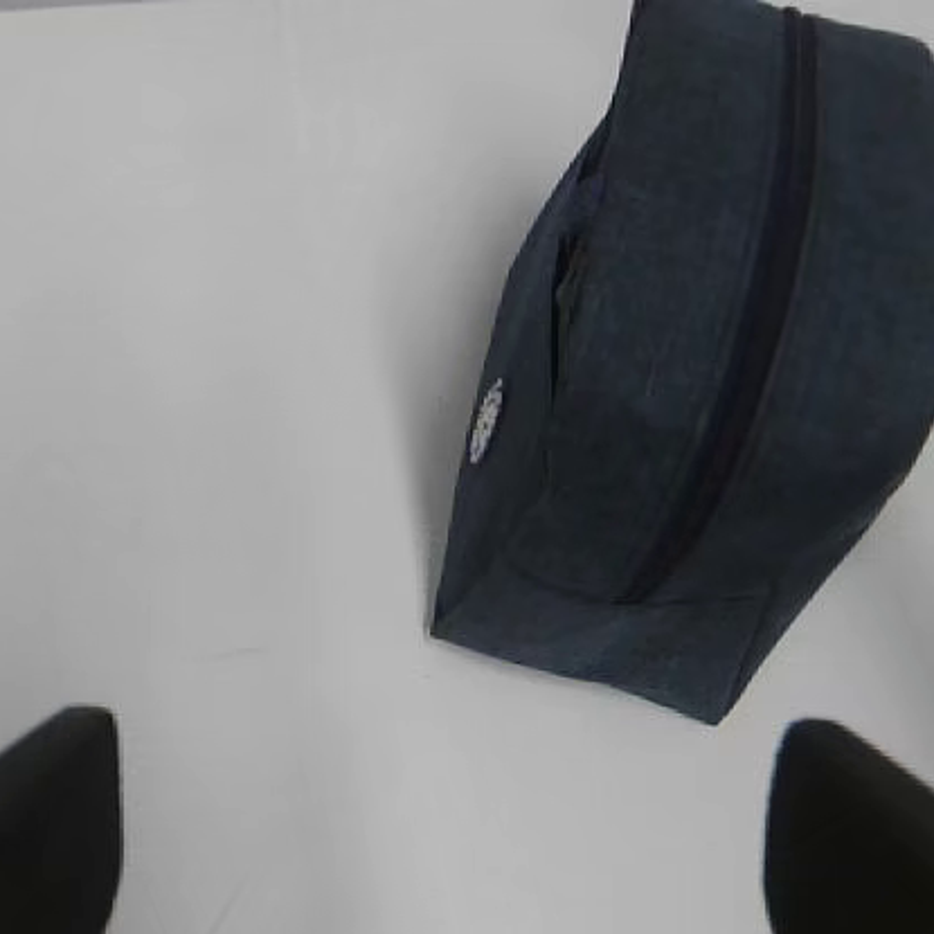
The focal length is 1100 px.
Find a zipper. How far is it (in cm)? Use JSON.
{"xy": [786, 214], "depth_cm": 32.1}
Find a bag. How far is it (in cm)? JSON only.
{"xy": [737, 320], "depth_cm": 31.4}
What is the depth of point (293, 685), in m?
0.45
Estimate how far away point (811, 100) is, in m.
0.34
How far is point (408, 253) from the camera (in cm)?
56.3
